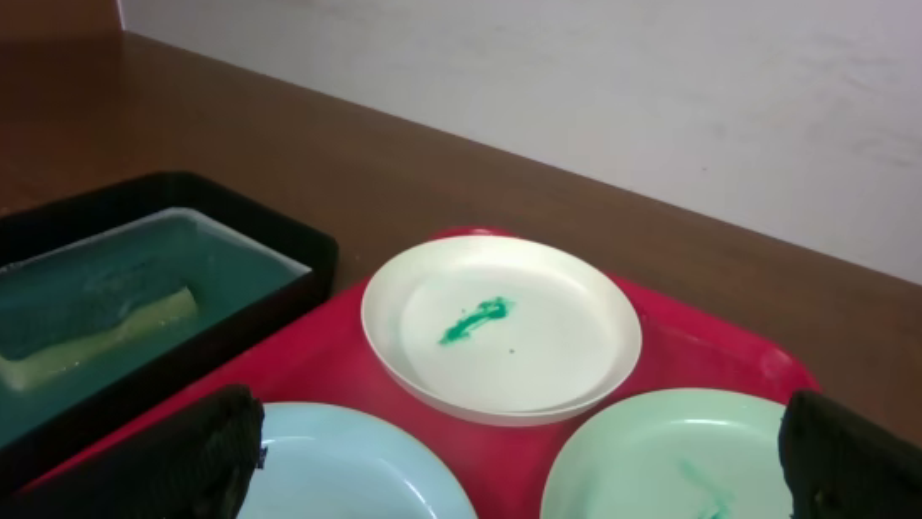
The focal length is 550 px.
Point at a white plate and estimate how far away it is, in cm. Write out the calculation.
Location: (519, 368)
Edges: (364, 330), (639, 330)
Span in pixels = 639 − 364 = 275 px
True span ≈ 18.5 cm
Distance = focal length × true span / span in pixels = 550 × 18.5 / 275 = 37.0 cm
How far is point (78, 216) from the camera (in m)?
0.384
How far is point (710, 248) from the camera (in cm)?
55.9
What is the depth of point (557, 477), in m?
0.270
